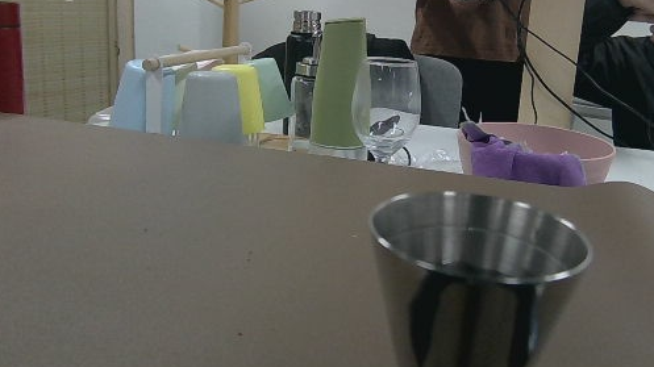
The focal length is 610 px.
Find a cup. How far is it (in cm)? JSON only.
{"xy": [494, 316], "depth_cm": 11.7}
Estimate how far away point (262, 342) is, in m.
0.285
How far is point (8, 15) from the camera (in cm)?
71.9
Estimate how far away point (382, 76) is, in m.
0.636
